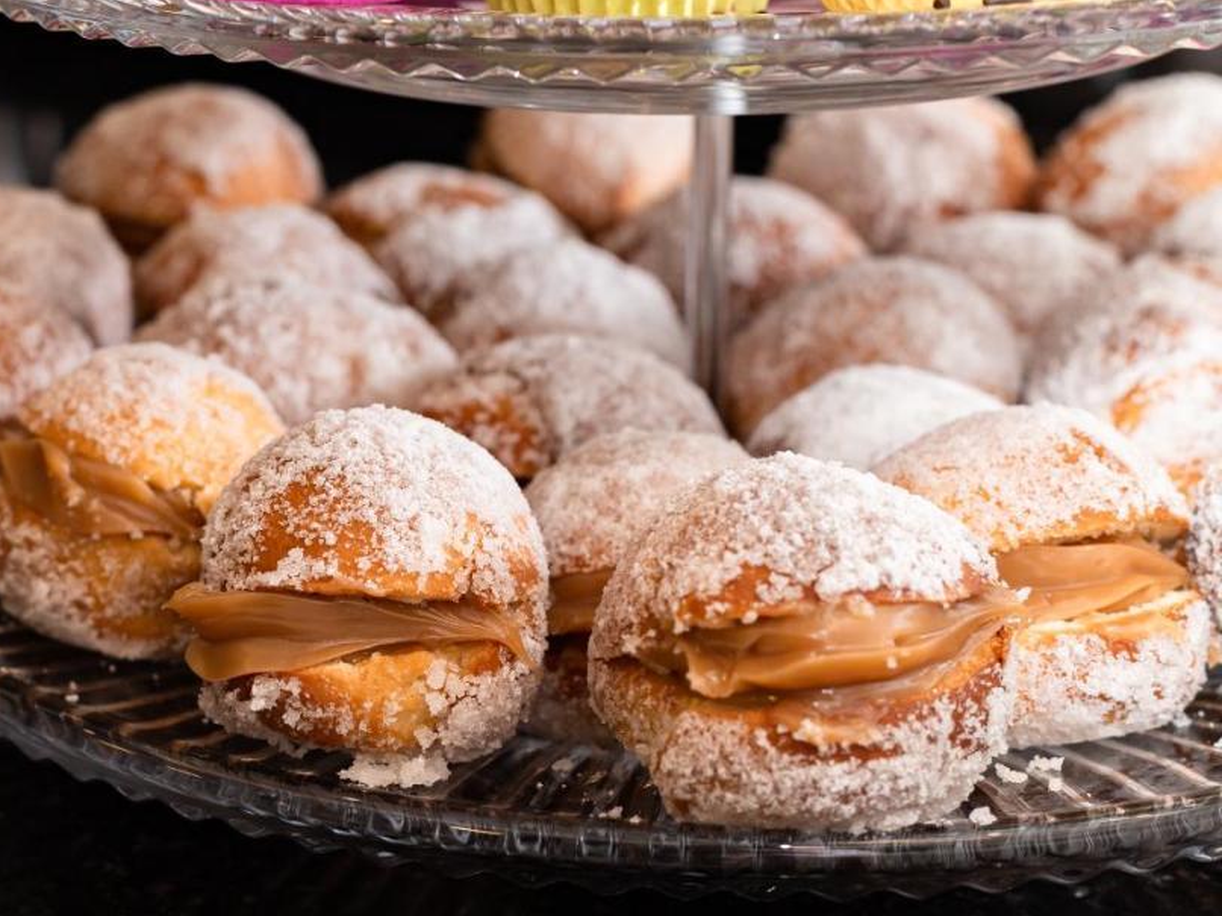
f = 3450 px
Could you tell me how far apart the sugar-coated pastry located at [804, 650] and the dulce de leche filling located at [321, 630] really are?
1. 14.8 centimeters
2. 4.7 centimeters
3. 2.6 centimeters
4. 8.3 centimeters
4
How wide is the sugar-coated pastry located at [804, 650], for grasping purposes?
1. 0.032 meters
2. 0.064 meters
2
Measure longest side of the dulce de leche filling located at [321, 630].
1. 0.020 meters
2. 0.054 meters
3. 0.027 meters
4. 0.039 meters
2
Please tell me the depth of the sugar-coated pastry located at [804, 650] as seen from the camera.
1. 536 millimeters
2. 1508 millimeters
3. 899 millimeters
1
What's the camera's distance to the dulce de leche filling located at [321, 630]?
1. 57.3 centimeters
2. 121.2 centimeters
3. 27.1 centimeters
1
